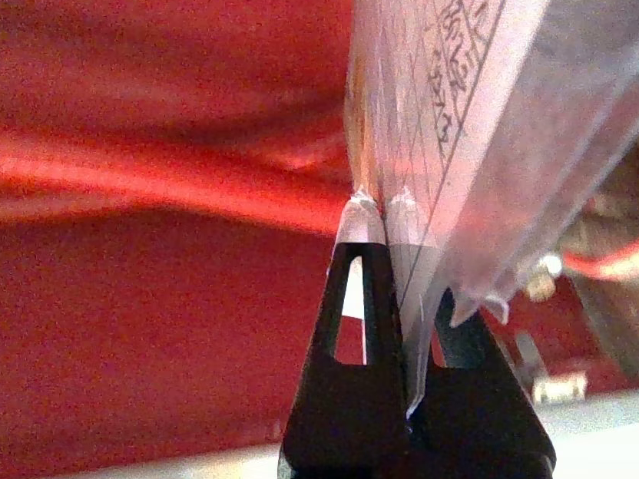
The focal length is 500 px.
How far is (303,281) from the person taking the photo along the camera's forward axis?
11.27 inches

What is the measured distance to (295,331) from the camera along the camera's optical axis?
0.26 meters

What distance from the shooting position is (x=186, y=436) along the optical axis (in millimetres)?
210

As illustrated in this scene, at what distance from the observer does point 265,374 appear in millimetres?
235

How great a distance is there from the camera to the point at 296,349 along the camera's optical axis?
0.25 metres

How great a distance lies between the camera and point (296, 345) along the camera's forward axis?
0.25 metres

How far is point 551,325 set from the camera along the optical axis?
0.31m

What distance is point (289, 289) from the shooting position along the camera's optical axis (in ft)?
0.91

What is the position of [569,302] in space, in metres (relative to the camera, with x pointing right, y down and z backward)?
(0.172, 0.043, -0.332)

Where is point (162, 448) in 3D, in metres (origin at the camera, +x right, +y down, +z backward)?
(-0.064, 0.085, -0.206)

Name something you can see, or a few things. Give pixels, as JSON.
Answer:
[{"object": "printed card", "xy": [465, 68]}]
